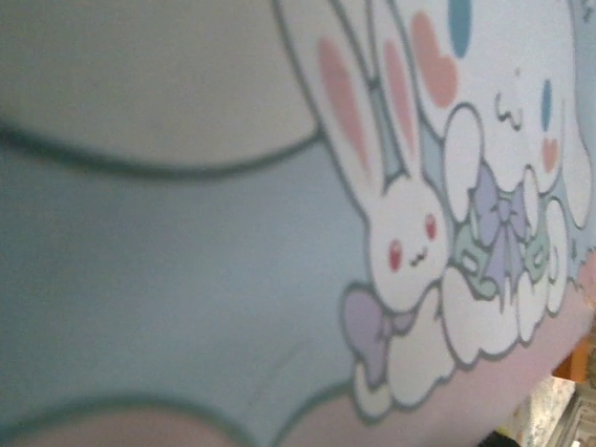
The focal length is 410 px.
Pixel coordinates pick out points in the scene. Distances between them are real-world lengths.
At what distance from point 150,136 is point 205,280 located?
13 millimetres

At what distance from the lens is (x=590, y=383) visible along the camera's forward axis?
61.2cm

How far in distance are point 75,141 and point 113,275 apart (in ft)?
0.034

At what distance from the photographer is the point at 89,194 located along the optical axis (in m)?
0.031

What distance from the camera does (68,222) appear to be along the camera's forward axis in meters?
0.030

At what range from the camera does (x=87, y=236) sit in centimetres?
3.0

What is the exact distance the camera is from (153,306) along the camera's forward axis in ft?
0.106

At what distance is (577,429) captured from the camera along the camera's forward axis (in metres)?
0.620

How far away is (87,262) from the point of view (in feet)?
0.099

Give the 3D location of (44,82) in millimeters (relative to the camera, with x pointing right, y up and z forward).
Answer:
(-18, 10, 29)

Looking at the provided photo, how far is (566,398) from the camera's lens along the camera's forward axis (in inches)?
21.81

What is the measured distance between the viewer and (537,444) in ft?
1.430

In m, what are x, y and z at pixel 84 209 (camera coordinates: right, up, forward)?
(-0.016, 0.001, 0.030)

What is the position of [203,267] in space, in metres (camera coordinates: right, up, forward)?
(-0.008, -0.004, 0.035)
